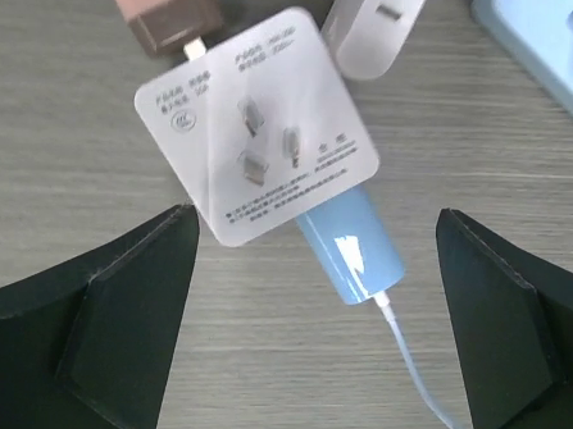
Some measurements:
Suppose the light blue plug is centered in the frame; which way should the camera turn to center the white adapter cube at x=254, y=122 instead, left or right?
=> Left.
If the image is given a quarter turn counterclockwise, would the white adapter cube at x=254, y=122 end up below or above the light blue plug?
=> Below.
